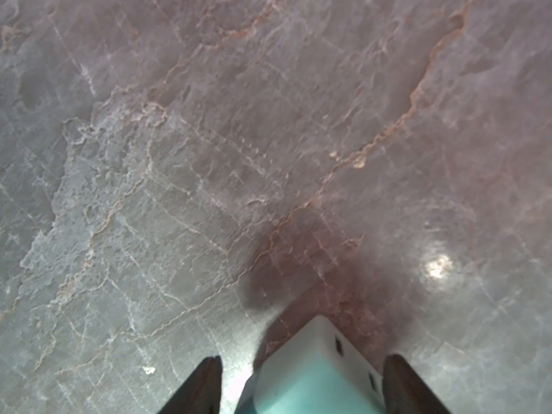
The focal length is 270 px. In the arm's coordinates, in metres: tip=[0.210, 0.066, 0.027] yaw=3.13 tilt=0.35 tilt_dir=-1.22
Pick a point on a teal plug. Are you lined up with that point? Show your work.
Teal plug: at (314, 404)
Where the gripper would land: (300, 373)
Error right in the image ≈ 0.006 m
Error up in the image ≈ -0.003 m
Image right, in the arm's axes = (cos(yaw), sin(yaw)) = (cos(3.13), sin(3.13)) = (-1.000, 0.012)
Image up, in the arm's axes = (-sin(yaw), cos(yaw)) = (-0.012, -1.000)
Move = error right · image right + error up · image up = 0.006 · (-1.000, 0.012) + (-0.003) · (-0.012, -1.000) = (-0.006, 0.003) m
Target = tip + move = (0.210, 0.066) + (-0.006, 0.003) = (0.204, 0.069) m
Length of the move = √((-0.006)² + 0.003²) = 0.007 m
Lined up (within 0.02 m)? 0.007 < 0.02, so yes
